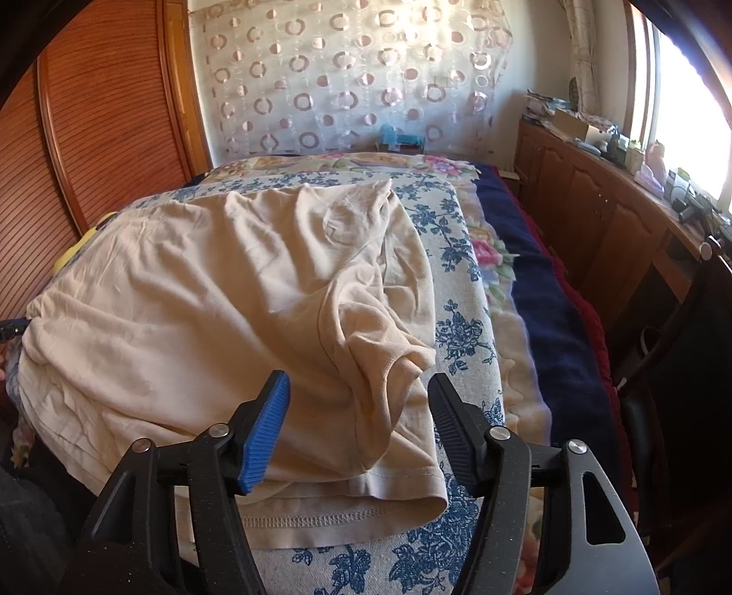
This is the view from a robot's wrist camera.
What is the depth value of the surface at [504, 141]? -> The camera is separated from the surface at [504, 141] by 1.63 m.
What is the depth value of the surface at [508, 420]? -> The camera is separated from the surface at [508, 420] by 0.37 m.
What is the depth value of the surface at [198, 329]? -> The camera is separated from the surface at [198, 329] by 0.18 m.
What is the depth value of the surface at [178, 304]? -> The camera is separated from the surface at [178, 304] by 0.20 m.
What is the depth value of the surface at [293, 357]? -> The camera is separated from the surface at [293, 357] by 0.15 m.
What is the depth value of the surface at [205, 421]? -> The camera is separated from the surface at [205, 421] by 0.13 m.
